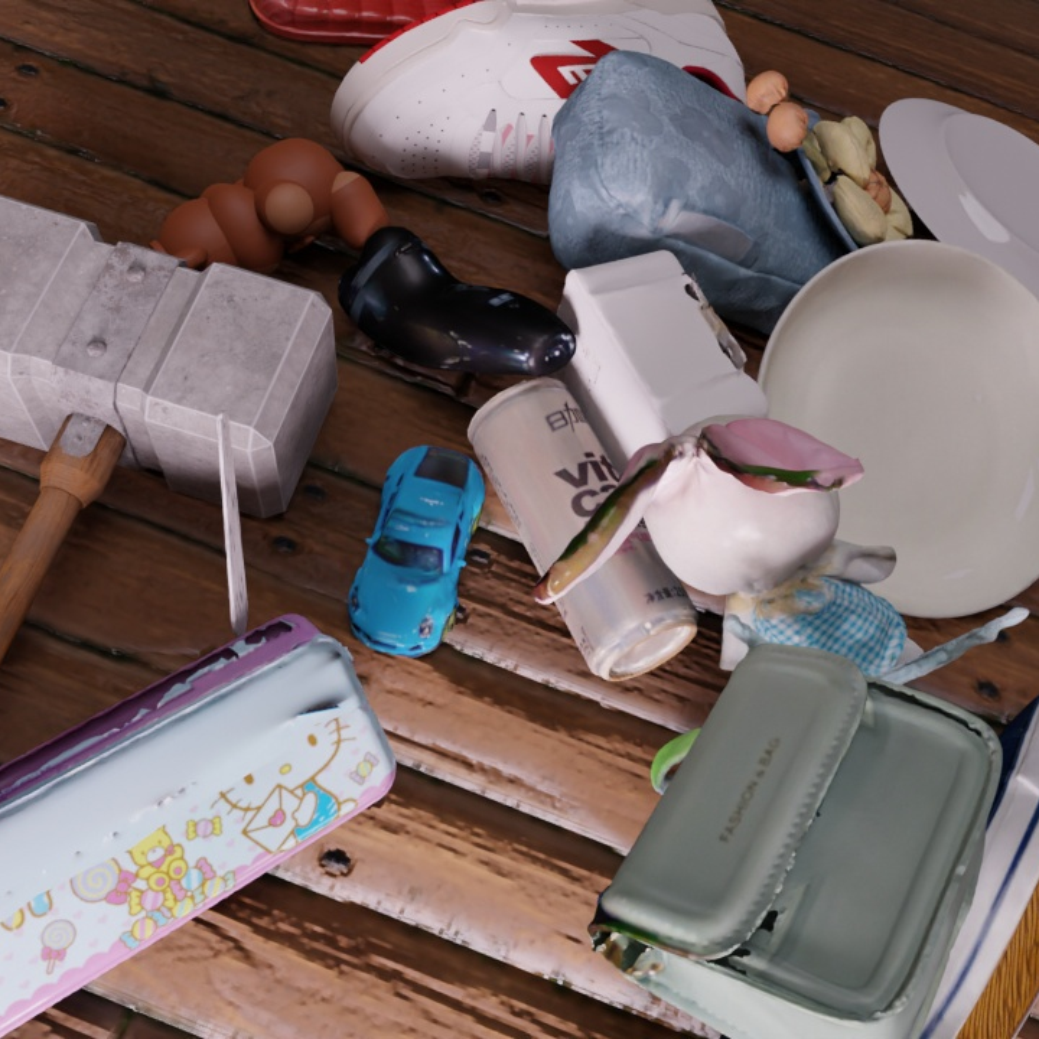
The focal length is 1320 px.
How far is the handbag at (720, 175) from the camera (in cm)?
66.8
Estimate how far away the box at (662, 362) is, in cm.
62.5
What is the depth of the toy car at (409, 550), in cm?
59.7
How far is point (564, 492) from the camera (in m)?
0.572
